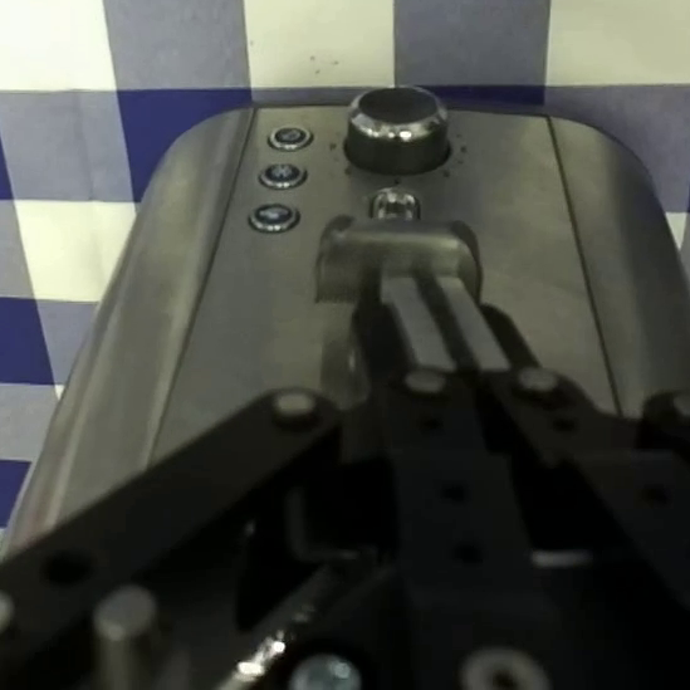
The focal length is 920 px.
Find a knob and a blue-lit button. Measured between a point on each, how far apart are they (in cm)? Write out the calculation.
Knob: pixel (399, 145), depth ≈ 21.8 cm
Blue-lit button: pixel (277, 216), depth ≈ 21.2 cm
Offset across the image ≈ 3.4 cm
Depth offset = 21.8 − 21.2 = 0.6 cm
Distance = √(offset across the image² + depth offset²) = √(3.4² + 0.6²) = 3.5 cm
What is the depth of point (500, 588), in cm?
8.3
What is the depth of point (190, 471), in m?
0.107
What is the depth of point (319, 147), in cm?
23.7
